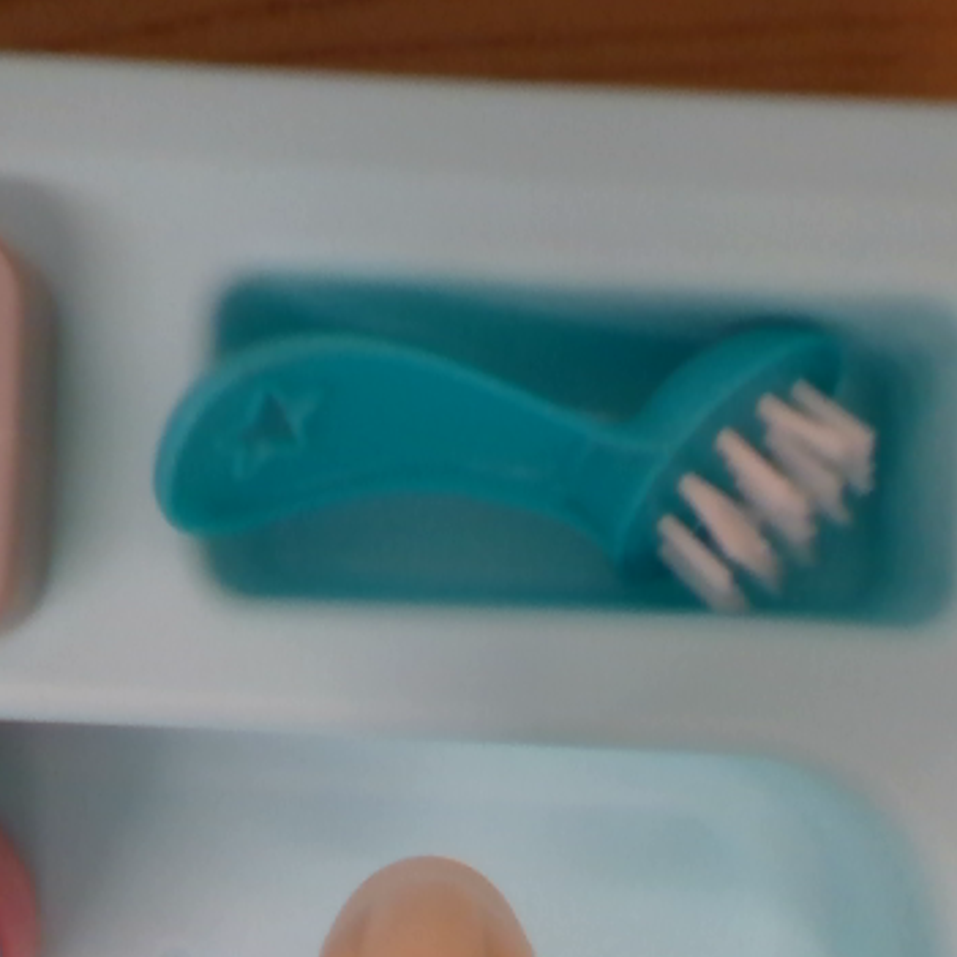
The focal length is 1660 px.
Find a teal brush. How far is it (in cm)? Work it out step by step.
Pixel: (298, 423)
Edges: (156, 482), (870, 464)
Size in the image = √((870 − 156)² + (482 − 464)²) = 714 px
Actual size ≈ 9.2 cm
Depth = focal length × actual size / size in the image = 1660 × 9.2 / 714 = 21.4 cm
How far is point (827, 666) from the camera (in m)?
0.202
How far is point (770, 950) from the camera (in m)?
0.264
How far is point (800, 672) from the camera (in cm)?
20.2
